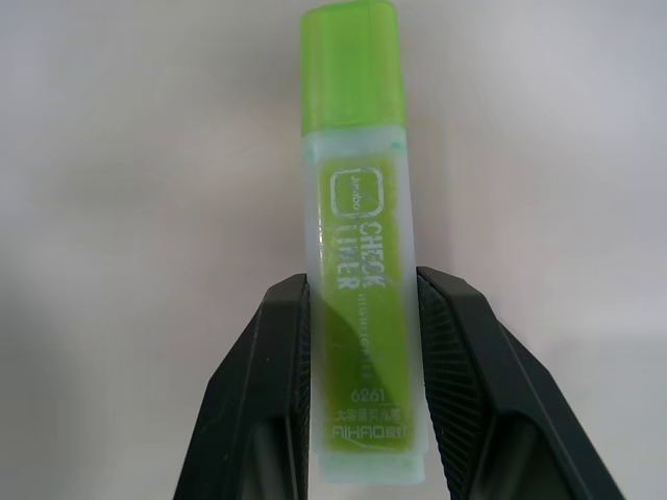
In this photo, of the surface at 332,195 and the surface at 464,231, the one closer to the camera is the surface at 332,195.
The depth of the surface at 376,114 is 86 millimetres.
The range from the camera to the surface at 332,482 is 84 millimetres.
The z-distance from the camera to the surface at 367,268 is 83 millimetres.
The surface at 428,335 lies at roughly 79 millimetres from the camera.
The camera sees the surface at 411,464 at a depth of 82 millimetres.
